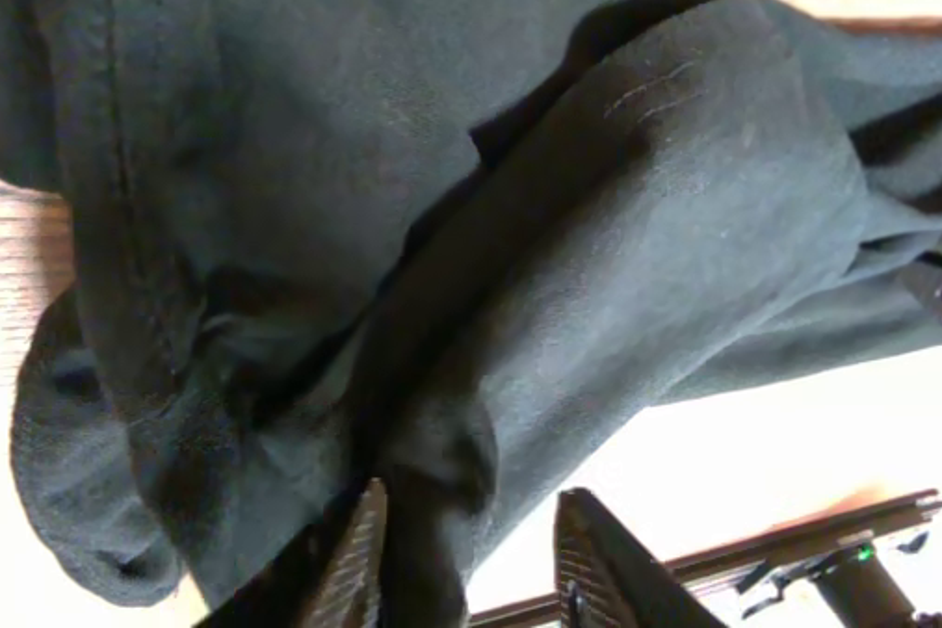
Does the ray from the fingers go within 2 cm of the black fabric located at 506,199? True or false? false
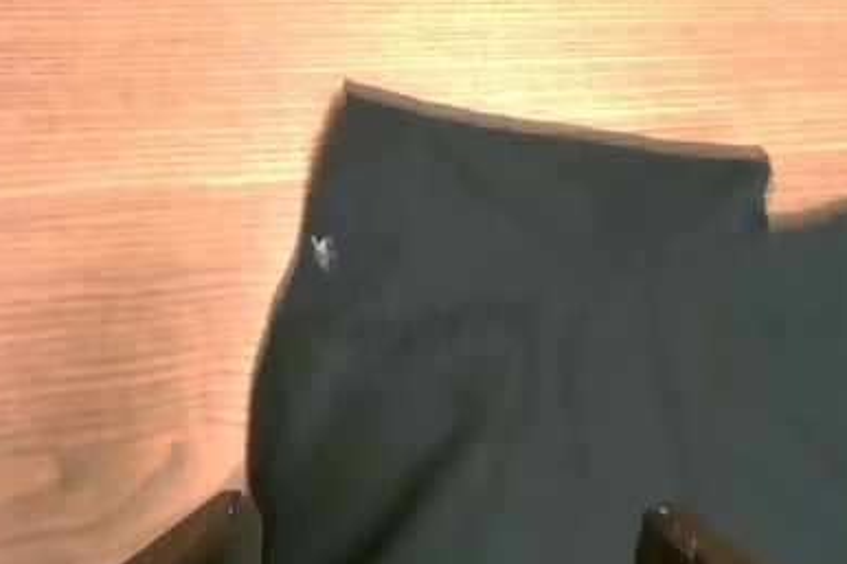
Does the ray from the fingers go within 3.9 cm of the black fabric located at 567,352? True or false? false
